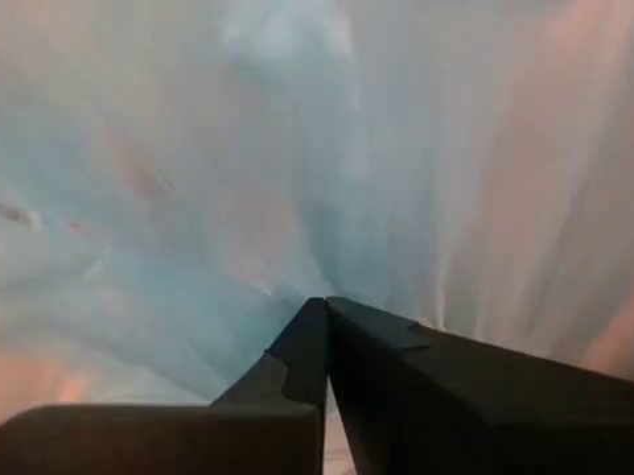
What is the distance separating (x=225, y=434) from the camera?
36mm

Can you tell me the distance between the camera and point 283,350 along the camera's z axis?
7.6cm

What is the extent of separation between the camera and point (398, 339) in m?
0.074

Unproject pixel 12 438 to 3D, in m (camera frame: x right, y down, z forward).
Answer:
(-0.027, 0.018, 0.035)

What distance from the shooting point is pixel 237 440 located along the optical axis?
36mm

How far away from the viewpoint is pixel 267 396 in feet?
0.199

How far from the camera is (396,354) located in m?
0.067

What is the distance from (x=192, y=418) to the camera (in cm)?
3.7

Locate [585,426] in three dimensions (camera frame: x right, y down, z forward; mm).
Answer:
(22, 15, 36)

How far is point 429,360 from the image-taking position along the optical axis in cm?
6.3

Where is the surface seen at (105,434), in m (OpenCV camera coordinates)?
(-0.018, 0.017, 0.035)

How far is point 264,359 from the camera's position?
0.240ft

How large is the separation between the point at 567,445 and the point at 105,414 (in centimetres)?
3.9
